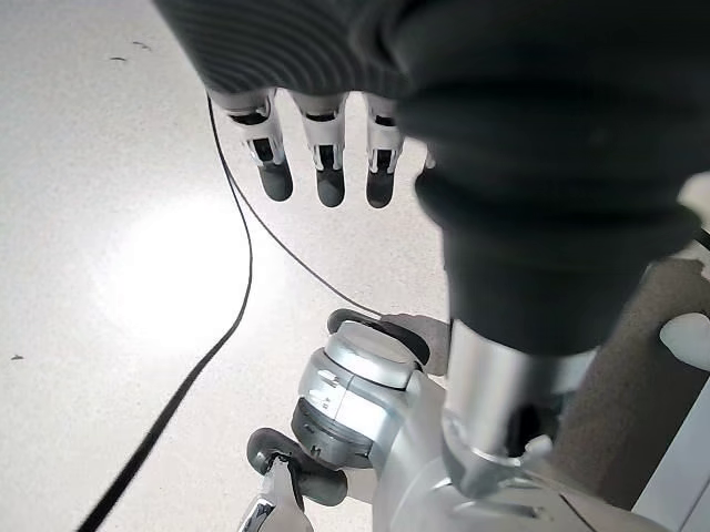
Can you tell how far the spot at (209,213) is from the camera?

about 0.671 metres

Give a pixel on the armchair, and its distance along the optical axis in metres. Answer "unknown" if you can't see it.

unknown

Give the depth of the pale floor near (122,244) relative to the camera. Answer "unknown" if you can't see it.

about 0.662 metres

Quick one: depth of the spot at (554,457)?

about 0.682 metres

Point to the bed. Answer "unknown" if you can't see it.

unknown

